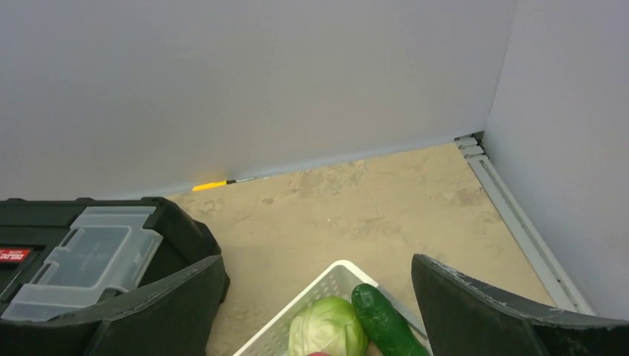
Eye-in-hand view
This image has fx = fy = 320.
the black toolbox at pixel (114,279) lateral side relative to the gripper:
Left
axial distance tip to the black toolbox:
8.9 centimetres
